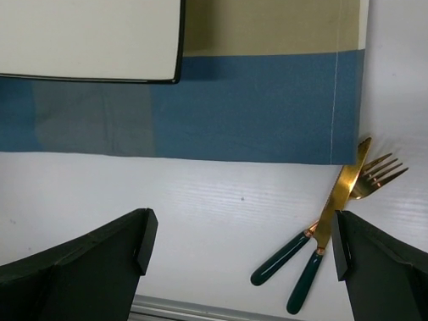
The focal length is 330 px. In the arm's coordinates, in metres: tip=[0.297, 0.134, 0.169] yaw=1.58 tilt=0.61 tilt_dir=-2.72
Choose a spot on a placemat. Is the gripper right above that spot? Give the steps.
Placemat: at (256, 104)
Where the gripper would land: (294, 147)
Offset right in the image ~ -0.035 m
Offset up in the image ~ 0.033 m
Image right, in the arm's axes = (cos(yaw), sin(yaw)) = (cos(1.58), sin(1.58)) = (-0.009, 1.000)
Image up, in the arm's axes = (-sin(yaw), cos(yaw)) = (-1.000, -0.009)
Move = offset right * image right + offset up * image up = -0.035 * (-0.009, 1.000) + 0.033 * (-1.000, -0.009) = (-0.033, -0.035) m
Target = tip + move = (0.297, 0.134) + (-0.033, -0.035) = (0.264, 0.099) m
Distance to move = sqrt((-0.033)**2 + (-0.035)**2) = 0.048 m
Lined up (within 0.02 m)? 0.048 >= 0.02, so no
